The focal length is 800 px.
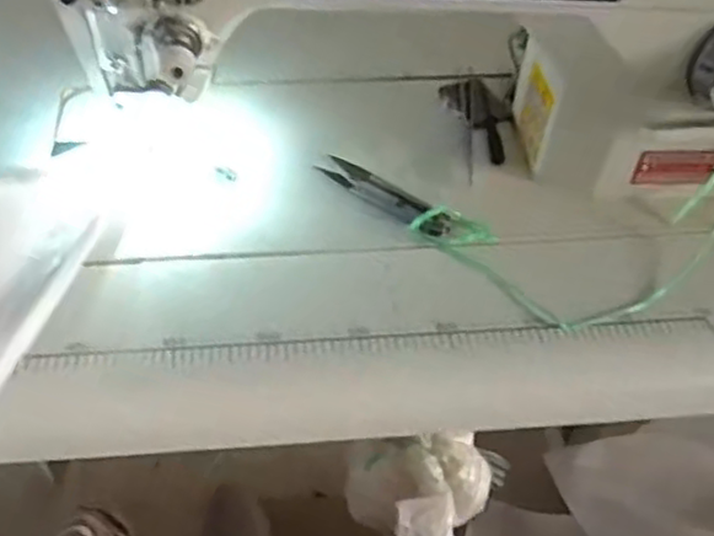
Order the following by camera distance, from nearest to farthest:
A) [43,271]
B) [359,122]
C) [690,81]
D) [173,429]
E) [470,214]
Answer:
1. [43,271]
2. [173,429]
3. [690,81]
4. [470,214]
5. [359,122]

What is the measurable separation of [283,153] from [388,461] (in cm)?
24.2

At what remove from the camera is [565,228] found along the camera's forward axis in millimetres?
502

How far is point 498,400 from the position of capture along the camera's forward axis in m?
0.429

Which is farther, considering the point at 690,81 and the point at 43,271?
the point at 690,81

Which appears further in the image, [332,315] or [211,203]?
[211,203]

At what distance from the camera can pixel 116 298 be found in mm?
436

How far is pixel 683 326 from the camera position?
0.444m

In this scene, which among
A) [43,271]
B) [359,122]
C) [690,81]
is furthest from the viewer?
[359,122]

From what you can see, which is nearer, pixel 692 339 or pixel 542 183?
pixel 692 339

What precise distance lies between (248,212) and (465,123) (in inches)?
6.53

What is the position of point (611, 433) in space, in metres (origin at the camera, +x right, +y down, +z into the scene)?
(0.311, 0.202, 0.987)

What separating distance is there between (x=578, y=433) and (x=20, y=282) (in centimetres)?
82.7

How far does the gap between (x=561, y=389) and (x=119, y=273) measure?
252 mm

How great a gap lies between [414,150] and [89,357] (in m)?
0.250

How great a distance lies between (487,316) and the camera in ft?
1.468

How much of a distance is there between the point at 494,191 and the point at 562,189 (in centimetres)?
4.7

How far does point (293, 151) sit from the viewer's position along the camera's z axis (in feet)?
1.734

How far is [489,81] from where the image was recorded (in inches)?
23.18

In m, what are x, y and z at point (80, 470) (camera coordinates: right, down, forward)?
(-0.362, 0.265, 1.033)

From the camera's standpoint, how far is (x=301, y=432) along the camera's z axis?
0.421 metres

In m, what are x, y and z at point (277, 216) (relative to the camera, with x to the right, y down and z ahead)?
(-0.050, -0.032, 0.498)

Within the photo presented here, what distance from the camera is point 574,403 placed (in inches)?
17.07
